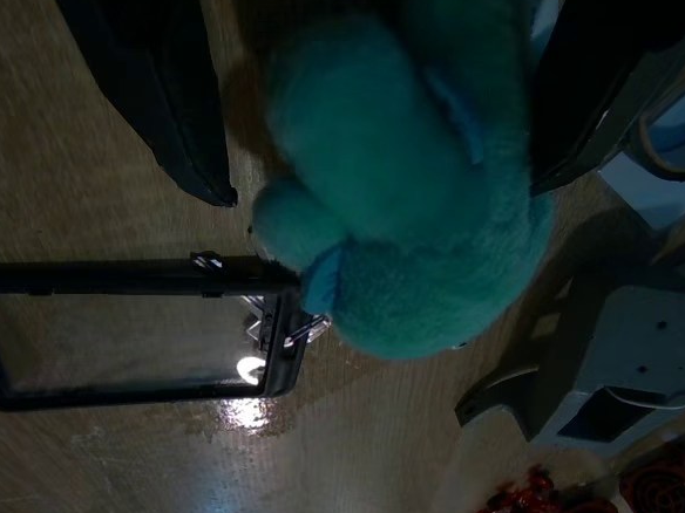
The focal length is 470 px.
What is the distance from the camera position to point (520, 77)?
8.6 centimetres

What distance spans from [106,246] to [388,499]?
0.862 feet

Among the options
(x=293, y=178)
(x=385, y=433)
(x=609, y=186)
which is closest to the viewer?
(x=293, y=178)

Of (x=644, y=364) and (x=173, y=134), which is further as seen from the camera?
(x=644, y=364)

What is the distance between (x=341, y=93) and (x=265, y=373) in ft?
0.42

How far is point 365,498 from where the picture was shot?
30.1 centimetres

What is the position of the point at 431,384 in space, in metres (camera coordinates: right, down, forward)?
(0.042, 0.061, 0.222)

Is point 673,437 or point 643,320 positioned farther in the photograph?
point 673,437

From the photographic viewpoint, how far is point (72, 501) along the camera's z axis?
22.5 cm

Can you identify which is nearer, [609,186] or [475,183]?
[475,183]

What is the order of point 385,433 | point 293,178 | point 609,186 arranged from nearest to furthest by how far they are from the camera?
point 293,178 < point 609,186 < point 385,433

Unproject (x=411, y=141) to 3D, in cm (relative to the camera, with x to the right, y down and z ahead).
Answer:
(1.2, -2.0, 8.2)

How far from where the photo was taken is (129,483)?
0.22 meters

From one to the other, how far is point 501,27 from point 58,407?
0.603ft

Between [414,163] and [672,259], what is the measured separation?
0.17 m

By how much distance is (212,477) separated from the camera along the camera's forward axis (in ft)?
0.79

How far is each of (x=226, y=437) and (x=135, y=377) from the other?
6.5 cm

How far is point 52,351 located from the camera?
0.501 ft

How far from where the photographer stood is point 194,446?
0.706 feet

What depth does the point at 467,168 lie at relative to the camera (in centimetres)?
8.5

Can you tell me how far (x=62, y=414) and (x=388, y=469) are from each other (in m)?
0.18

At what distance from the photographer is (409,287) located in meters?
0.09

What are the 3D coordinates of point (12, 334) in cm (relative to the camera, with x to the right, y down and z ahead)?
(-10.4, 2.5, 14.4)
